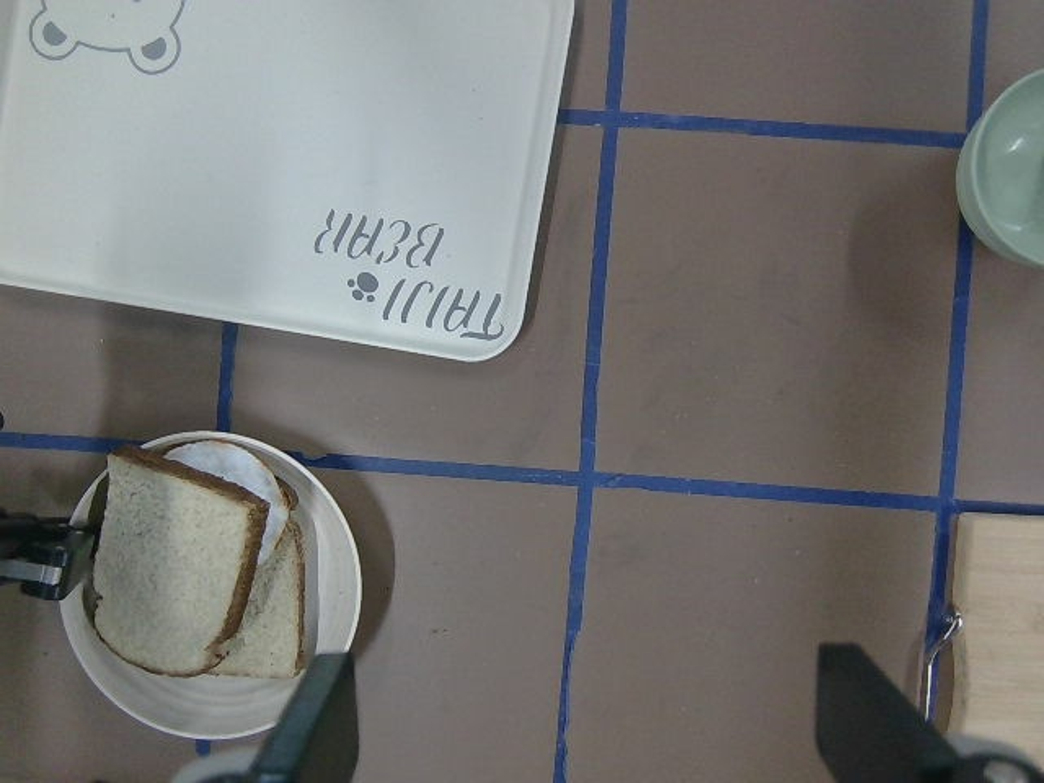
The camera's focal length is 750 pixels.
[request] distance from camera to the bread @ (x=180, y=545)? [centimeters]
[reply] 46.5 cm.
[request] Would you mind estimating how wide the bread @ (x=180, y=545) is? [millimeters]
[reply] 104 mm.
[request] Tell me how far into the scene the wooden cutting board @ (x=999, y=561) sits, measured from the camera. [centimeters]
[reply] 48.3 cm.
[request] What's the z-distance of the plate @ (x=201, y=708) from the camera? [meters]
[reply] 0.504 m.
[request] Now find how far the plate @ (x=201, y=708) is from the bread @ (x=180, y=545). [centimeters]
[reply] 12.4 cm.
